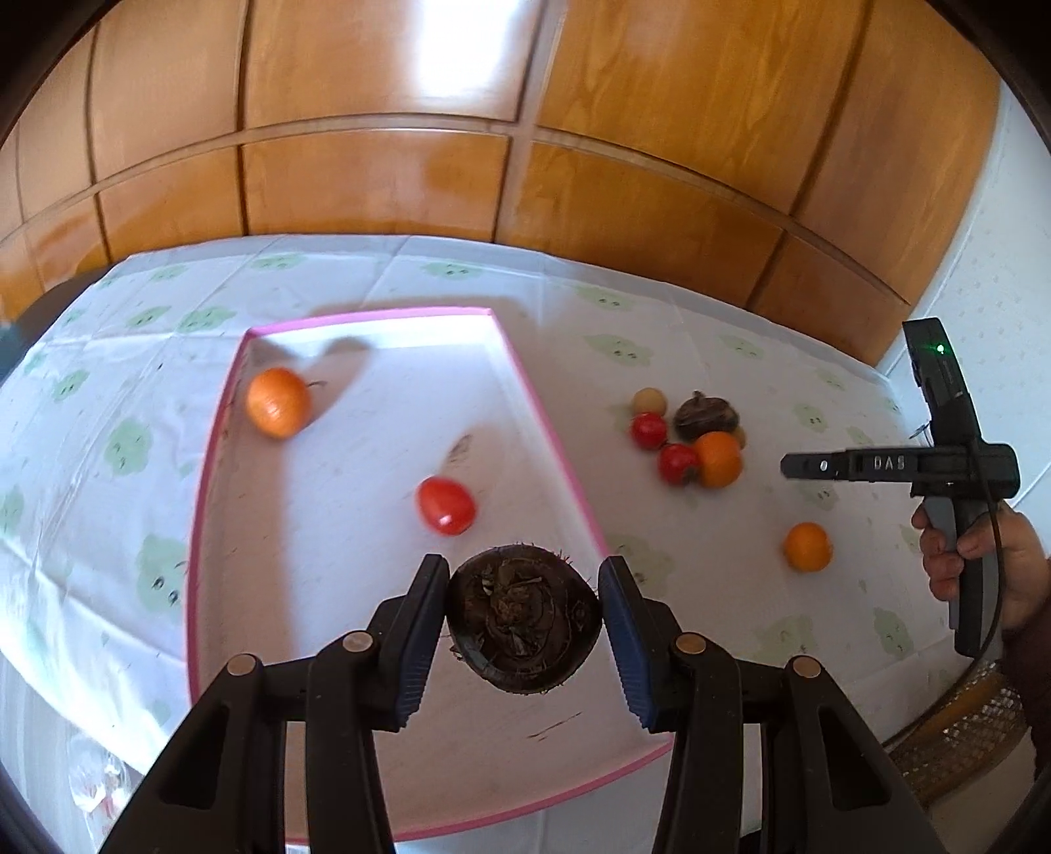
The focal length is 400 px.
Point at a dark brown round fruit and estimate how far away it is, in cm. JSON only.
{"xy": [523, 618], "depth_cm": 10.4}
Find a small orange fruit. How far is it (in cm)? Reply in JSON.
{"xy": [279, 395], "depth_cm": 19.0}
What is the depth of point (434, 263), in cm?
39.2
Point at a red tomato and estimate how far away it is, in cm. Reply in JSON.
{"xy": [447, 505], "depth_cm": 18.5}
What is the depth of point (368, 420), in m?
0.236
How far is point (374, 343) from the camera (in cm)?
27.7
